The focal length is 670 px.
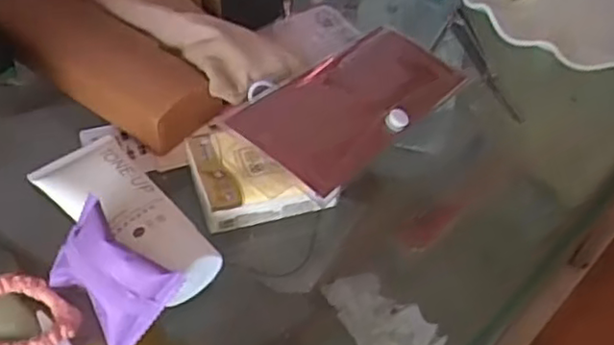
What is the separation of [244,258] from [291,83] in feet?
0.915

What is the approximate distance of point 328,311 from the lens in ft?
2.149

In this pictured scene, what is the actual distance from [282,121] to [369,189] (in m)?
0.311

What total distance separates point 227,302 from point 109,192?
31.8cm

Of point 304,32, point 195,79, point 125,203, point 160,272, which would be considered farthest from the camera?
point 304,32

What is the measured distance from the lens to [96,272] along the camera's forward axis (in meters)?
0.306

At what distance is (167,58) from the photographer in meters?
0.413

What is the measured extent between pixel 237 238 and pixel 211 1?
255 millimetres

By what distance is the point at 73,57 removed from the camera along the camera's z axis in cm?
40.2

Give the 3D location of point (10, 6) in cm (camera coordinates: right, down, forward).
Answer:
(-19.3, -10.8, 43.4)

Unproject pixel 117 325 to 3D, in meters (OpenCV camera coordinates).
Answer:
(-0.088, 0.071, 0.308)

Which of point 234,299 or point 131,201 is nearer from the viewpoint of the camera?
point 131,201

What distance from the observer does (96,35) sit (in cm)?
42.2

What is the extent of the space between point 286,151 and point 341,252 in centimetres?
33.2

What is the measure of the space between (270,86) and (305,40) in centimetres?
7.5

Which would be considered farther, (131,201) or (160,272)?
(131,201)

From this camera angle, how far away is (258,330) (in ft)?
2.140

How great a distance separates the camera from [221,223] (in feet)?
1.200

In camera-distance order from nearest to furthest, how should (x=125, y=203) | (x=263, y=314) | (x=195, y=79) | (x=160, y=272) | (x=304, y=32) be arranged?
(x=160, y=272)
(x=125, y=203)
(x=195, y=79)
(x=304, y=32)
(x=263, y=314)

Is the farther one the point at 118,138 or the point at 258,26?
the point at 258,26

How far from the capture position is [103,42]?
415 mm

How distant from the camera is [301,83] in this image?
0.417 m

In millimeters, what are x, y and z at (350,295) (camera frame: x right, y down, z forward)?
(43, 123, 672)
